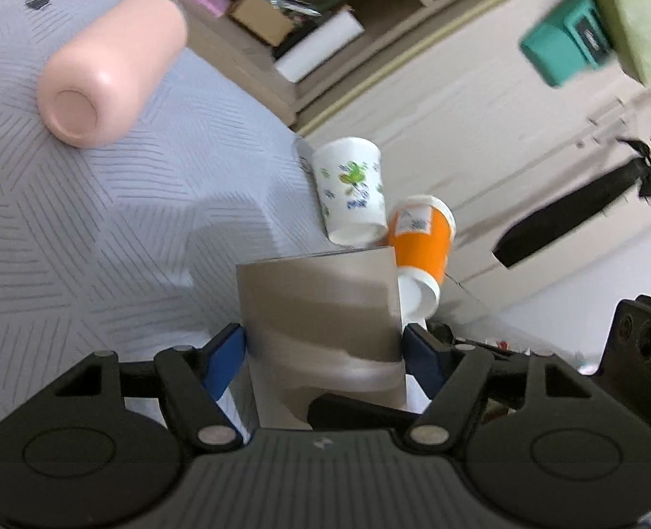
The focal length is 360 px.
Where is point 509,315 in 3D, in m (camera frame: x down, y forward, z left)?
(0.216, 1.351, -0.757)

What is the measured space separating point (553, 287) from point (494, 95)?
101.1 cm

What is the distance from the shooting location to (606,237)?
1.020 m

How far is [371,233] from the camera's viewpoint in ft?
1.074

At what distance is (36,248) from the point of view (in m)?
0.120

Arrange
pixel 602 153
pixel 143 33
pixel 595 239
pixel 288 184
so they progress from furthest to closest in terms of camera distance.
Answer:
pixel 595 239 → pixel 602 153 → pixel 288 184 → pixel 143 33

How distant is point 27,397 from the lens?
0.309ft

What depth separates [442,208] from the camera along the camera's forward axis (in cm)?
41.2

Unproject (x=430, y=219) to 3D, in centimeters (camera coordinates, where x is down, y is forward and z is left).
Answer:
(-4.8, 38.5, -11.5)

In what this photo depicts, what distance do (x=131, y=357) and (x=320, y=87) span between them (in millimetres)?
606

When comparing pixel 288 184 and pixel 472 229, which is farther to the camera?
pixel 472 229

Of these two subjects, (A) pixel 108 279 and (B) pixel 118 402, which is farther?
(A) pixel 108 279

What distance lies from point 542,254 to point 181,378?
1249mm

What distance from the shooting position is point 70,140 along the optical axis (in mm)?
140

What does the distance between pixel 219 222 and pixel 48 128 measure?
0.123m

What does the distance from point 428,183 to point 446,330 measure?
78.6 centimetres

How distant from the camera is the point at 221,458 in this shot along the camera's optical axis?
54 mm

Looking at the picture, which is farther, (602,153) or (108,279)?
(602,153)

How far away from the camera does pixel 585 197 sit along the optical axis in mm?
660

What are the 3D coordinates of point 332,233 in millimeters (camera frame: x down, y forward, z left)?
(-27, 315, -6)

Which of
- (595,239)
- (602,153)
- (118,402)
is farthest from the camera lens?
(595,239)

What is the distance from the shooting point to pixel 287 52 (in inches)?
24.08

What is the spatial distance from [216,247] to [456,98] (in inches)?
21.56
